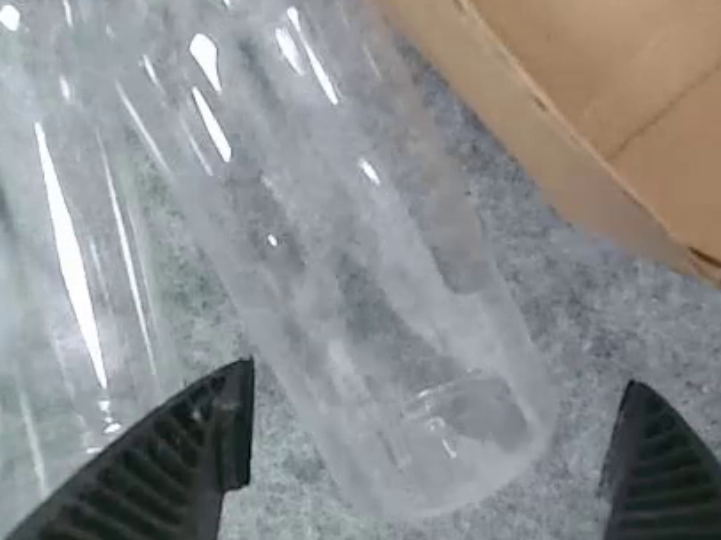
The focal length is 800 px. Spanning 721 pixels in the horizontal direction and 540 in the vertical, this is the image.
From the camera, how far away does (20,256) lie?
0.15 m

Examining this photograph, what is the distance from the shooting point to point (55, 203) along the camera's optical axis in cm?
15.0

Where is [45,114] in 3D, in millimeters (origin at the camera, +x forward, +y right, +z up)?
(147, -58, 29)

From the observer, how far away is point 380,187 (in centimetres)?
15.6

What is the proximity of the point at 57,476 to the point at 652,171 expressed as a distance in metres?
0.13

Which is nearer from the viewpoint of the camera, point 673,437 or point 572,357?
point 673,437

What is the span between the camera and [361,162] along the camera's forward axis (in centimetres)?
15.4

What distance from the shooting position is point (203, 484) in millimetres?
107

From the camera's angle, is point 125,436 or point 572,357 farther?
point 572,357

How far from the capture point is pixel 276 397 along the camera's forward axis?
0.16 meters

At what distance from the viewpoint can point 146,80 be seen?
0.15 meters

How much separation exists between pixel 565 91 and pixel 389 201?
40 millimetres

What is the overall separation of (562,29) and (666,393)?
0.261ft

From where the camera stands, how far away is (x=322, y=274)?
159 mm

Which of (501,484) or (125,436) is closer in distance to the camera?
(125,436)

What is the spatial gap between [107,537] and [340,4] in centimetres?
9.9

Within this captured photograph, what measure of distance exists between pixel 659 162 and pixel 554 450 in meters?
0.07

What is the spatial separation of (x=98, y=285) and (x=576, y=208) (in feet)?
0.30

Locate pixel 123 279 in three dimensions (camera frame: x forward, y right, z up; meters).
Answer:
(0.154, -0.046, -0.002)

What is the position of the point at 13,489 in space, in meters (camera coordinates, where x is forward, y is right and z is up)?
(0.161, -0.070, -0.044)

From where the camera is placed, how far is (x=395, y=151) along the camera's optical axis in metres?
0.15
